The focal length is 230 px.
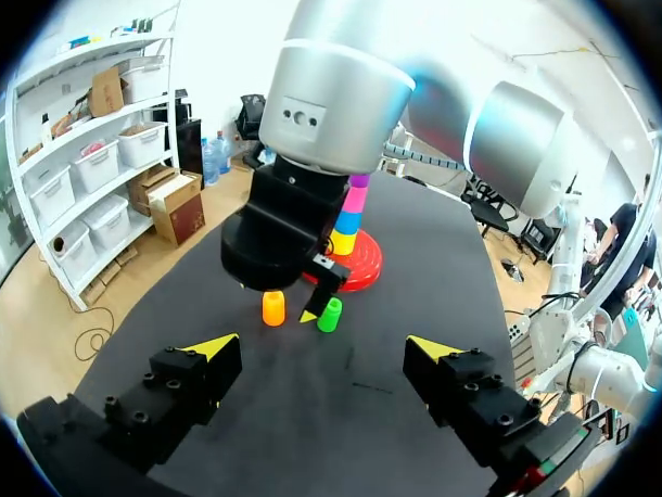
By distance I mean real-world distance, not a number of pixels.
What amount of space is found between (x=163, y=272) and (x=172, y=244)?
0.953ft

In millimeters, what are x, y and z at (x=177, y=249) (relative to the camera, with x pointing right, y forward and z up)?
(-1108, 1386, 5)

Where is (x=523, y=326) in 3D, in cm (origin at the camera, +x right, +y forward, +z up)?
(60.5, 49.6, -23.7)

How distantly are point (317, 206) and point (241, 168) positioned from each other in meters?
2.838

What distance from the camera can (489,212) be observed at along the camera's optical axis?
1739 mm

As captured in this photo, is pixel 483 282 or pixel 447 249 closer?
pixel 483 282

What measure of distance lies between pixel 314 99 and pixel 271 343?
0.957ft

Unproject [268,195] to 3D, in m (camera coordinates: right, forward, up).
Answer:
(-0.047, 0.165, 0.040)

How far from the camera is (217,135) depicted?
217.3 cm

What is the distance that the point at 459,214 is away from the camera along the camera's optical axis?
29.85 inches

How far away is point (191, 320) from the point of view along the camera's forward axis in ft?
0.938

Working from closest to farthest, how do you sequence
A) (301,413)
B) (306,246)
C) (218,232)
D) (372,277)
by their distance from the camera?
(306,246) → (301,413) → (372,277) → (218,232)

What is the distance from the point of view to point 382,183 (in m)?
0.818

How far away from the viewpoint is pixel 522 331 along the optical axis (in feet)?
1.591

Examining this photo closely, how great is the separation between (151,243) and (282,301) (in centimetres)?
169.9

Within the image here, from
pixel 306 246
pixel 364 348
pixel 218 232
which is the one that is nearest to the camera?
pixel 306 246

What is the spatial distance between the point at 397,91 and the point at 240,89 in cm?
309.7

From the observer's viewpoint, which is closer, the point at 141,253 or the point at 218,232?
the point at 218,232

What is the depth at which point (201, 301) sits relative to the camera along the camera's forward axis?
1.038ft

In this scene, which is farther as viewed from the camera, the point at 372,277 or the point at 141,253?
the point at 141,253

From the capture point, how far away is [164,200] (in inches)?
45.44

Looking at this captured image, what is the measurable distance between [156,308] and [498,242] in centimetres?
316.1

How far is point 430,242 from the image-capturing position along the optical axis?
56.0 cm
